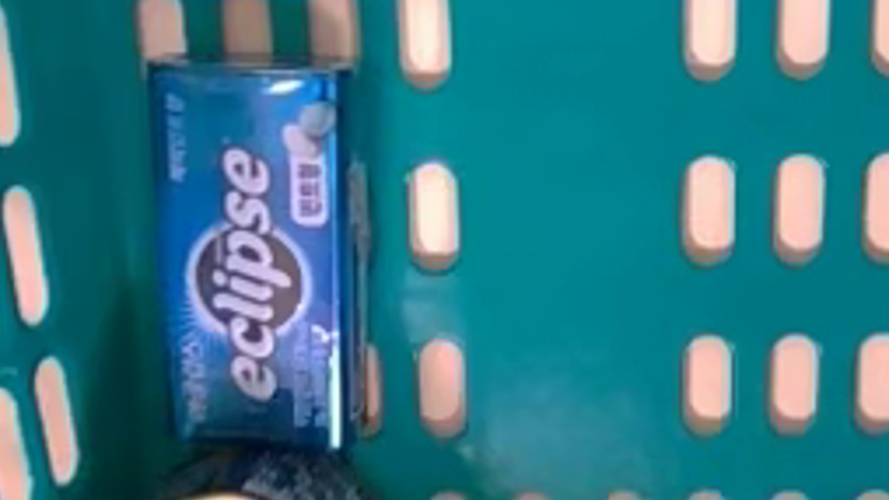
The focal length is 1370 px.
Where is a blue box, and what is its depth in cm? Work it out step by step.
Location: (260, 194)
Endpoints: (254, 68), (267, 442)
Apparent size = √((267 − 254)² + (442 − 68)²) = 374 px
Actual size ≈ 7.4 cm
Distance = focal length × actual size ÷ apparent size = 1370 × 7.4 ÷ 374 = 27.1 cm
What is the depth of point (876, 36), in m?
0.264
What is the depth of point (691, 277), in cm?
28.2
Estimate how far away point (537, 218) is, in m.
0.281
